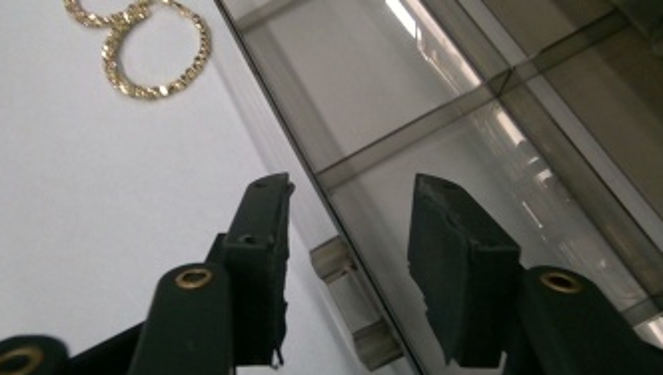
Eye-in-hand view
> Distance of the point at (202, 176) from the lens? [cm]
15 centimetres
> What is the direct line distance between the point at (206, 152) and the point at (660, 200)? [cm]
14 centimetres
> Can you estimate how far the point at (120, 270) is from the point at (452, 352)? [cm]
11 centimetres
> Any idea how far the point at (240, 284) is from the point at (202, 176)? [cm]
9 centimetres
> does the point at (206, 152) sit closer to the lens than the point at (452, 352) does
No
